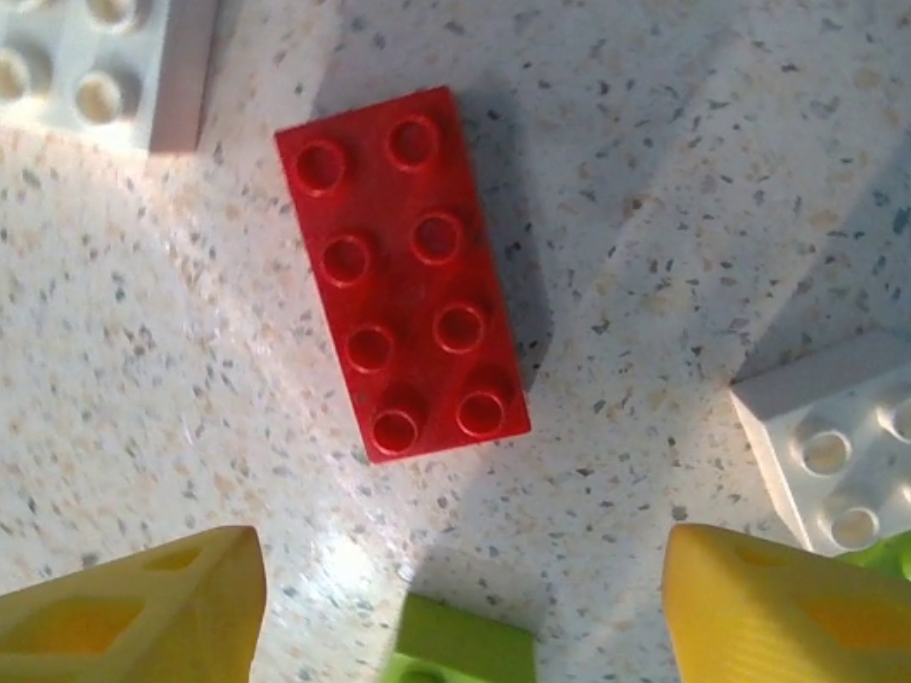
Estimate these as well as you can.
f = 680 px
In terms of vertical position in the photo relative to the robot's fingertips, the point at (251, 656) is further down.
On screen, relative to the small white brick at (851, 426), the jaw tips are lower.
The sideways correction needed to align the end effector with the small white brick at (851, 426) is 7.0 cm right.
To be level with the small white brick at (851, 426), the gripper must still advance 3.0 cm.
